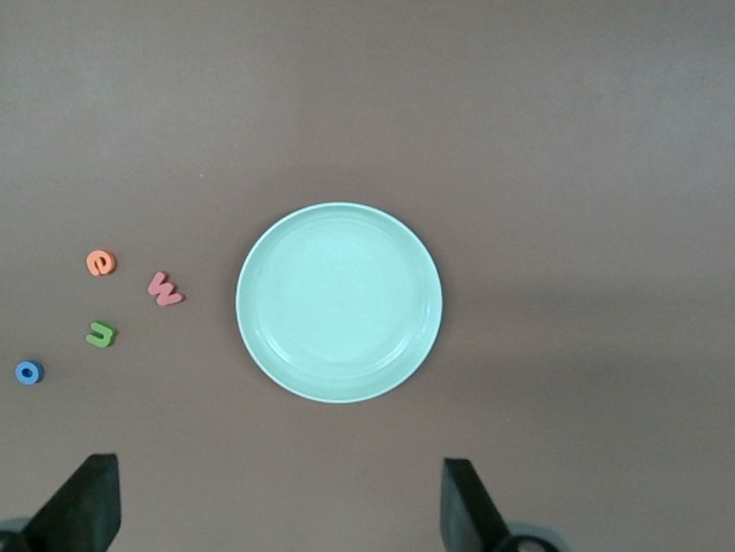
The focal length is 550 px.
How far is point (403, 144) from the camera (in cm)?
52.6
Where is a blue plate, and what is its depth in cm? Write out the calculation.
Position in the image: (338, 293)
Edge pixels: (267, 231), (410, 374)
Apparent size = sqrt((410 - 267)^2 + (374 - 231)^2) = 202 px
Physical size ≈ 19.7 cm
Depth = focal length * physical size / apparent size = 550 * 19.7 / 202 = 53.6 cm
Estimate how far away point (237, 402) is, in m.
0.578
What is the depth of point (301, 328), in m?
0.555
